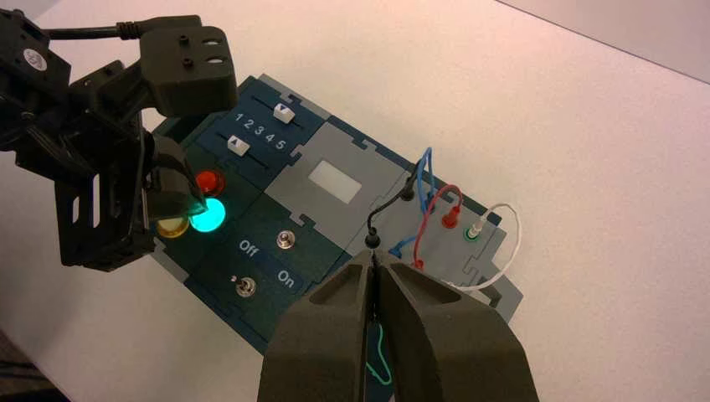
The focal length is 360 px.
Estimate the camera's range to the spot at (148, 155). [inches] Answer: About 10 inches from the camera.
Give the depth of the spot at (398, 326) relative to the camera. [inches] Answer: The camera is 4 inches from the spot at (398, 326).
Work out whether the spot at (100, 134) or the spot at (448, 57) is the more distant one. Answer: It would be the spot at (448, 57).
The spot at (445, 211) and the spot at (79, 218): which one is nearer to the camera? Answer: Looks like the spot at (79, 218).
Q: distance between the spot at (141, 228) and the spot at (100, 134)? [inches] Answer: Around 2 inches, point to point.
Estimate the camera's range to the spot at (141, 228). [inches] Answer: It's roughly 8 inches from the lens.
Report the point-to-point distance between the spot at (148, 155) and the spot at (445, 211). [inches] Answer: The distance is about 10 inches.
